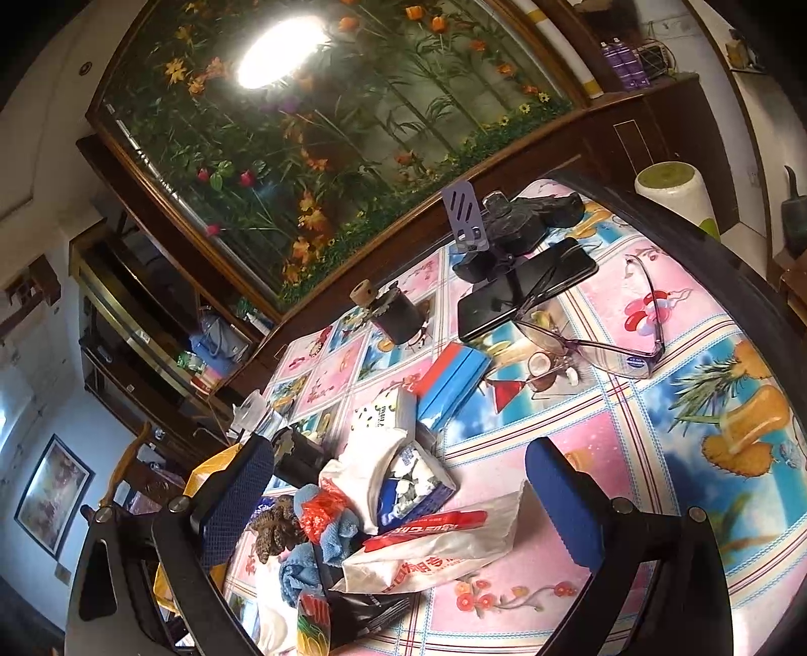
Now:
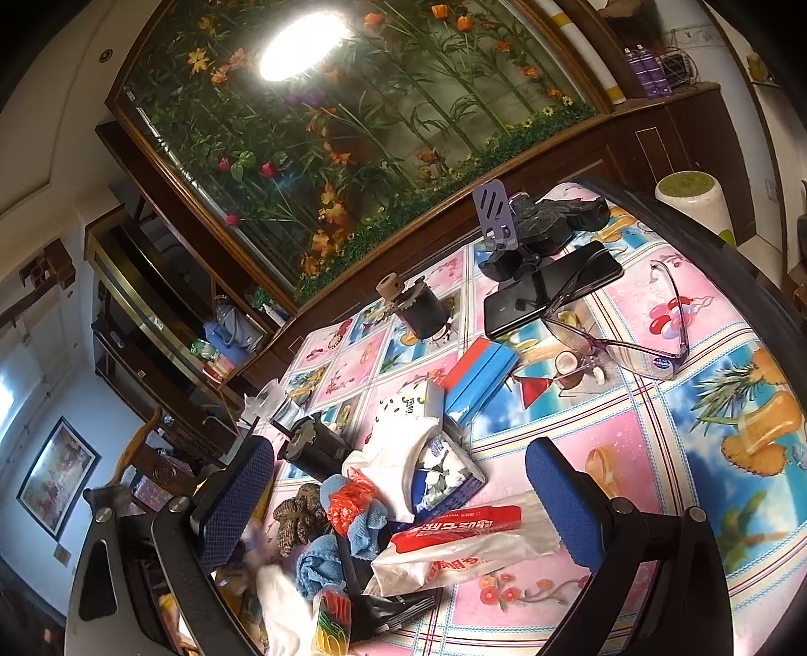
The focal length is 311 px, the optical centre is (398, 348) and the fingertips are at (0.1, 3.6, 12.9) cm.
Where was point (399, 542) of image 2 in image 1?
[368, 546]
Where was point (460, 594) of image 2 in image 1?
[437, 599]
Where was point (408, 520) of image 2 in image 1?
[372, 531]
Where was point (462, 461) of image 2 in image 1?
[431, 469]
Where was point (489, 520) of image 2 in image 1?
[454, 524]
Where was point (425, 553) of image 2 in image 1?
[387, 553]
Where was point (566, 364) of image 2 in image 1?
[539, 366]
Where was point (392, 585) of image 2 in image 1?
[358, 582]
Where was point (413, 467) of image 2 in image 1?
[382, 478]
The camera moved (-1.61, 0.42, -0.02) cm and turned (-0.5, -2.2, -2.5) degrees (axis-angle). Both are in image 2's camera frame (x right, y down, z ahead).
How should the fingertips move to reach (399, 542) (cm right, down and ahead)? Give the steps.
Same point in image 1: (368, 546)
Lens distortion: too large to triangulate
Depth: about 15.5 cm
Right of the camera: about 0.0 cm
Down from the camera: about 11.3 cm
Offset = (right, down, depth) - fingertips = (0.0, 11.3, 15.5) - (0.1, 3.6, 12.9) = (-0.1, 7.7, 2.6) cm
Between the fingers? no
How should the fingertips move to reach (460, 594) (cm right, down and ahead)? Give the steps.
Same point in image 1: (437, 599)
Lens distortion: too large to triangulate
Depth: about 14.7 cm
Right of the camera: about 3.9 cm
Down from the camera: about 15.4 cm
Offset = (right, down, depth) - fingertips = (3.9, 15.4, 14.7) - (0.1, 3.6, 12.9) = (3.8, 11.8, 1.8) cm
Between the fingers? no
